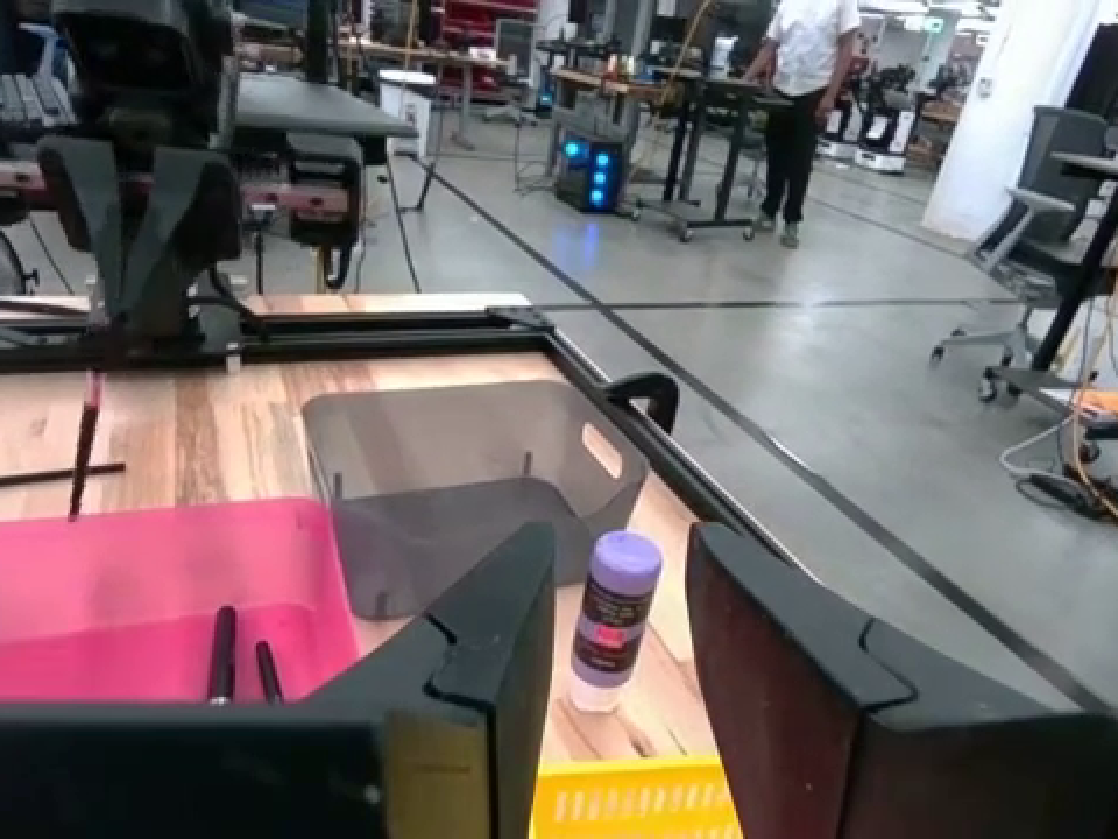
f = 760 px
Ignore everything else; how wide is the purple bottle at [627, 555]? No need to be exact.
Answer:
0.03 m
